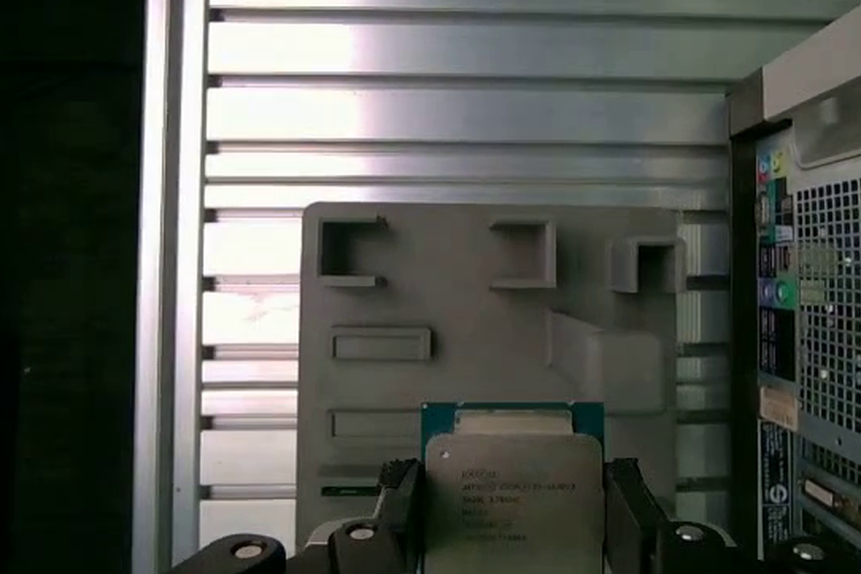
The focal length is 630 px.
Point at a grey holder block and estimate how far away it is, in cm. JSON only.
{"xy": [640, 261], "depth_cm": 35.7}
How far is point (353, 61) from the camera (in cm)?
37.3
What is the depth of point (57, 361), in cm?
115.7
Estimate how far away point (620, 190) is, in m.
0.376
